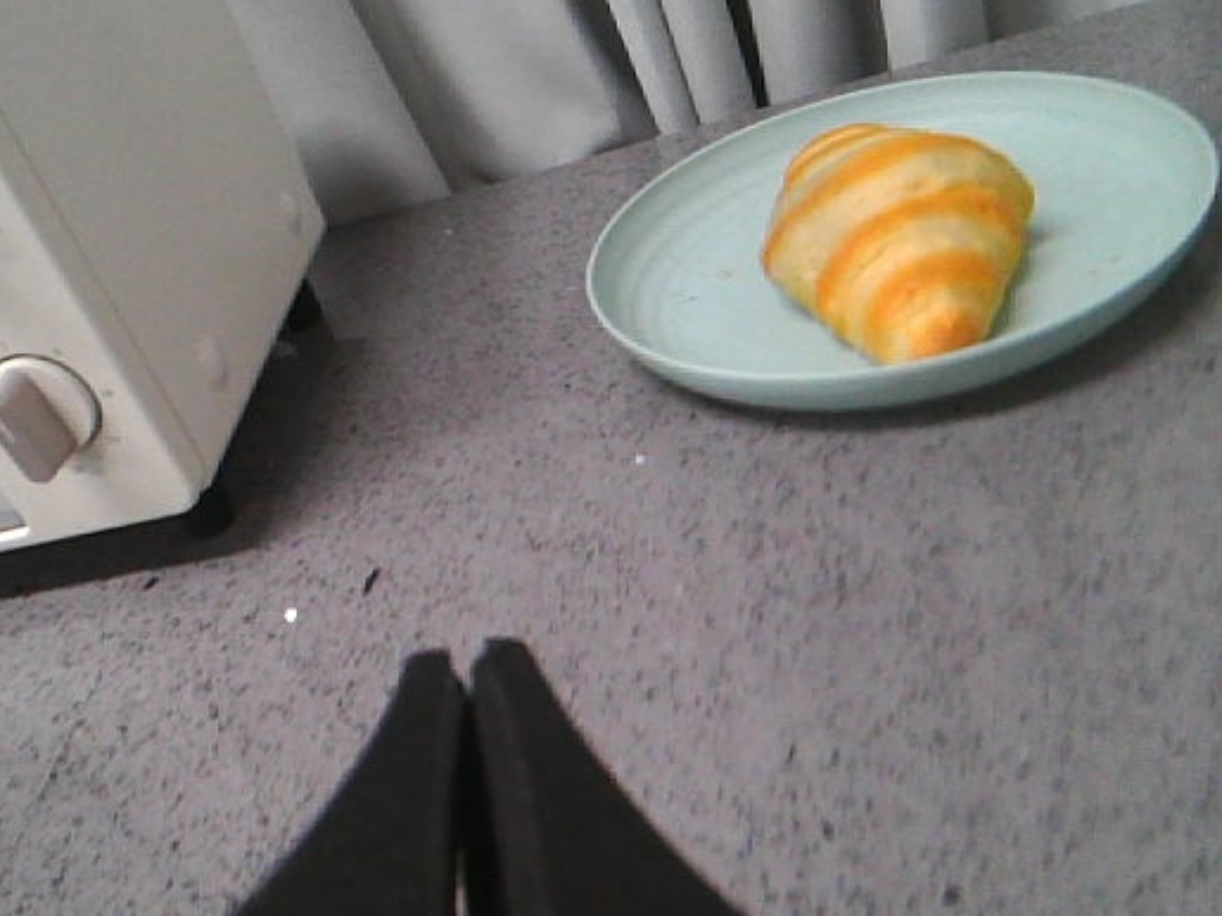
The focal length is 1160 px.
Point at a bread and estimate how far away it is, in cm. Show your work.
Position in the image: (900, 226)
Edge pixels: (773, 212), (1015, 272)
Size in the image = √((1015 − 773)² + (272 − 212)²) = 249 px
Real size ≈ 7.6 cm
Distance from the camera = focal length × real size ÷ size in the image = 1160 × 7.6 ÷ 249 = 35.4 cm
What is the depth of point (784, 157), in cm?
48.0
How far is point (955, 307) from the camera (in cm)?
33.5
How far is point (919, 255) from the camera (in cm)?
34.3
